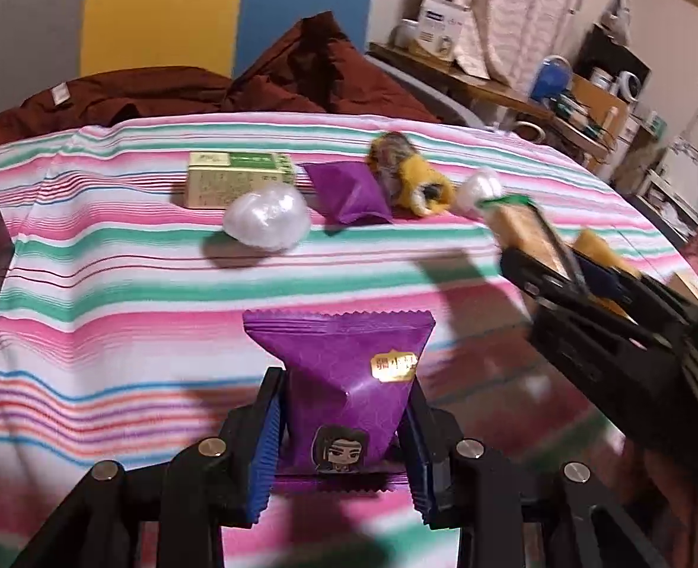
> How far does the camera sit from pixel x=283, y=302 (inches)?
7.2
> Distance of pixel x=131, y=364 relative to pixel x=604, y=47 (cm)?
263.4
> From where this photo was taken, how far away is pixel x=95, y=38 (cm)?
51.8
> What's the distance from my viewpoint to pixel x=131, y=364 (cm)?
13.3
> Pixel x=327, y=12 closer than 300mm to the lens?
no
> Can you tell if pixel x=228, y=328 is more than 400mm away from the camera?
no
